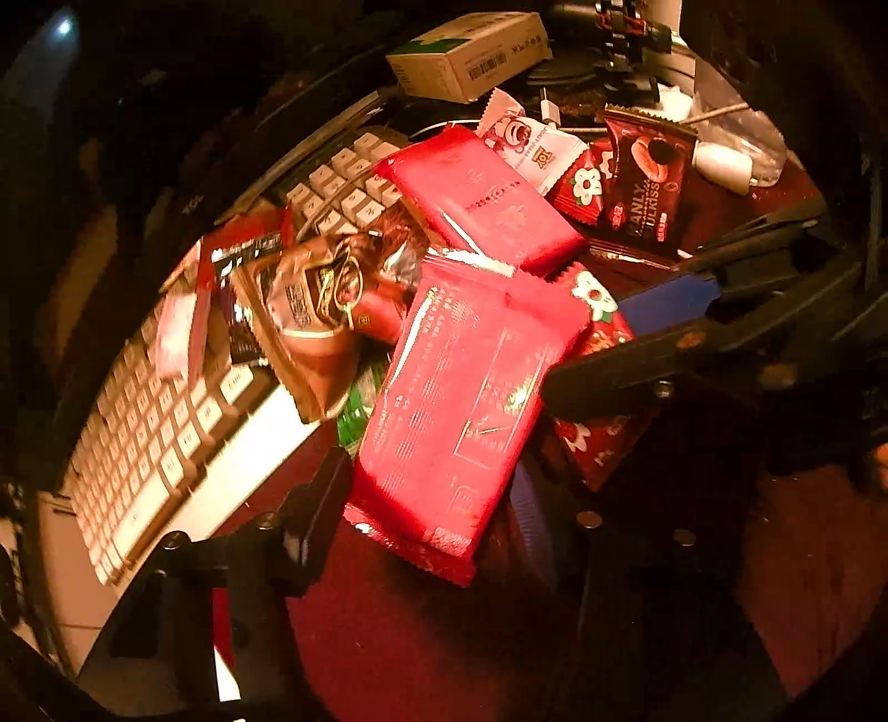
The red snack box @ [458, 407] and the keyboard @ [165, 452] are 7.1 in apart.
Edge to edge, the red snack box @ [458, 407] spans 1.9 in.
The estimated depth of the keyboard @ [165, 452] from the camera is 6.2 in.
The image puts the red snack box @ [458, 407] at a depth of 4.1 in.
